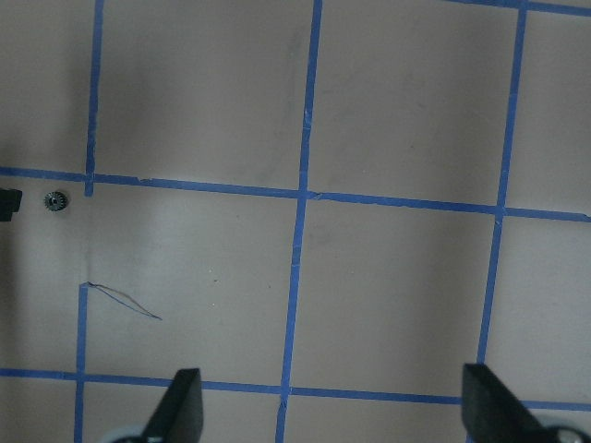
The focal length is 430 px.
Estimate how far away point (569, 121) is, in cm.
50.7
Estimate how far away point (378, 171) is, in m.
0.50
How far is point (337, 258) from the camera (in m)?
0.51
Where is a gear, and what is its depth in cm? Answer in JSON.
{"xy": [56, 200], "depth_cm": 49.3}
